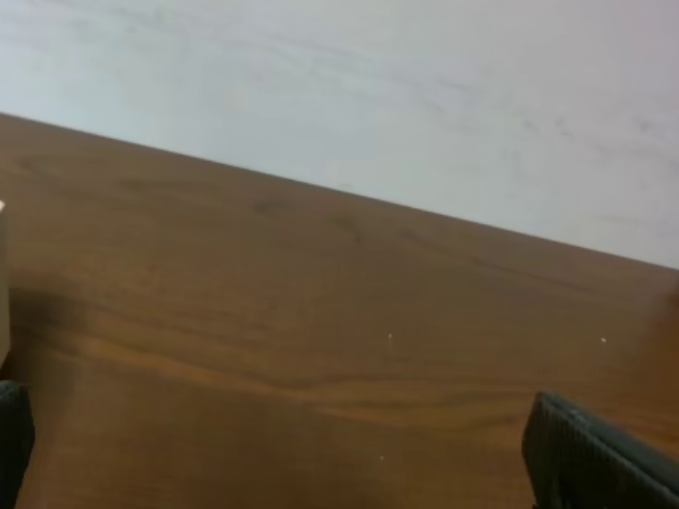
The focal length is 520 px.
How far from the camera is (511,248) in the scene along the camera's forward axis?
627mm

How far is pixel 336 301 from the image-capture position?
435mm

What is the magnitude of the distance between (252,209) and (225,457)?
0.969 feet

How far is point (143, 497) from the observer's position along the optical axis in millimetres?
245

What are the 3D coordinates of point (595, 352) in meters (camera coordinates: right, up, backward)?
(0.224, -0.086, -0.490)

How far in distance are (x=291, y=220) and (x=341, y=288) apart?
113mm

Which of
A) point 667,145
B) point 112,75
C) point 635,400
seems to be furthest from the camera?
point 667,145

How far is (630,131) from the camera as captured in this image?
2.024 feet

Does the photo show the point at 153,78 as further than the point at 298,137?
No

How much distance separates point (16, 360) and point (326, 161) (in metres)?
0.404

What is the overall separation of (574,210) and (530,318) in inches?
8.85

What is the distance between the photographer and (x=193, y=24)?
1.676ft

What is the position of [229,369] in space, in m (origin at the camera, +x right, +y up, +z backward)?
(-0.072, -0.076, -0.334)

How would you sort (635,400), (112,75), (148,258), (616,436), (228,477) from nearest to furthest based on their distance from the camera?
(616,436), (228,477), (148,258), (635,400), (112,75)

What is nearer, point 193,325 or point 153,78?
point 193,325

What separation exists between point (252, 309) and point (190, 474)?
149 mm

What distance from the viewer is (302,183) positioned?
2.030 feet

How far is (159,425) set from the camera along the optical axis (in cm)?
28.1

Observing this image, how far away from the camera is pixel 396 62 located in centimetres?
55.3

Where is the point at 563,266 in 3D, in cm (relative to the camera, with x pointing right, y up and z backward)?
(25.4, -1.3, -63.1)

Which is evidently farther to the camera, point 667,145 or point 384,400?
point 667,145

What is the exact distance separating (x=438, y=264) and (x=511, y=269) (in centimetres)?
9.2

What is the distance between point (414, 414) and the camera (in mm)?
353
